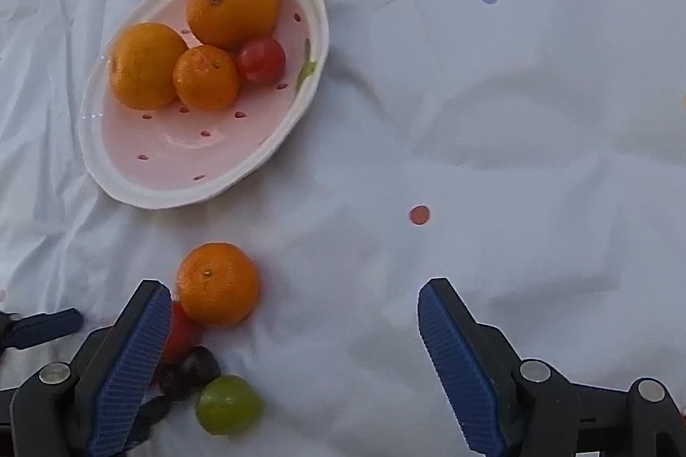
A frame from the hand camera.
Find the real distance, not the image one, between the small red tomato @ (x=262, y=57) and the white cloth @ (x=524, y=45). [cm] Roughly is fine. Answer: About 15 cm
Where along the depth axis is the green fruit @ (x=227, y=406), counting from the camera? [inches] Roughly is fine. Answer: About 7 in
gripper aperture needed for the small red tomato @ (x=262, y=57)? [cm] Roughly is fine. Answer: About 3 cm
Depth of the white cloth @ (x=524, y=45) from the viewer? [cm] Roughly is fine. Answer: About 20 cm
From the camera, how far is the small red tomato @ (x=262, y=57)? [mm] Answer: About 257 mm
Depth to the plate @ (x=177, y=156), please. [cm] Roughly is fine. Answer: About 28 cm
